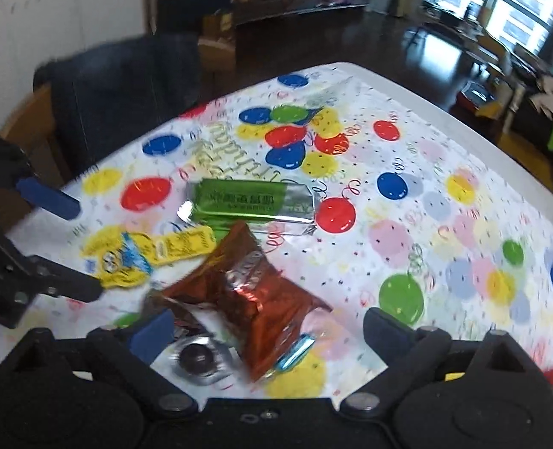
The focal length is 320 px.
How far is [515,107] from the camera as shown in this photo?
4.332 feet

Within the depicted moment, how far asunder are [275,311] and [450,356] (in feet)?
0.455

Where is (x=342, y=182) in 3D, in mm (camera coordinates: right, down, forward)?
(72, -46, 342)

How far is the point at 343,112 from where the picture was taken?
427 millimetres

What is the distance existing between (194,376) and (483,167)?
473mm

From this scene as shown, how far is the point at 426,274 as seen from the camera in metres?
0.282

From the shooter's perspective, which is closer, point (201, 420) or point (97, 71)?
point (201, 420)

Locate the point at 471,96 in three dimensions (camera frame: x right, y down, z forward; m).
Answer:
(1.556, -1.039, 2.060)

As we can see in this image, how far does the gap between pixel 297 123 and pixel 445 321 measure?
0.287 meters

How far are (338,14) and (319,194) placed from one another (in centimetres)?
381.1

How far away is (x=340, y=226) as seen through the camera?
0.304 m

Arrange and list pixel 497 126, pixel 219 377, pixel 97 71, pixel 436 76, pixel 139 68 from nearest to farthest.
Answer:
1. pixel 219 377
2. pixel 97 71
3. pixel 139 68
4. pixel 497 126
5. pixel 436 76

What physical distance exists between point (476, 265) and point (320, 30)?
301.8 centimetres

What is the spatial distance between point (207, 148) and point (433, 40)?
414.6 cm

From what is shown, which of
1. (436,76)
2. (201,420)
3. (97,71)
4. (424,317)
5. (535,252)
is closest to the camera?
(201,420)

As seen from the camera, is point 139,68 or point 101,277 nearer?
point 101,277

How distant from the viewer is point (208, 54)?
51.2 cm

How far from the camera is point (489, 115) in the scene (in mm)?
1574

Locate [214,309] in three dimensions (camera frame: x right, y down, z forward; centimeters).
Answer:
(-4.7, 6.4, 23.4)

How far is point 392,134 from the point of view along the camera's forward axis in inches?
16.29

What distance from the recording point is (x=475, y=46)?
115.38 inches

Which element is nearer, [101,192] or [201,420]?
[201,420]

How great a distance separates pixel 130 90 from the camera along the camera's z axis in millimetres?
458
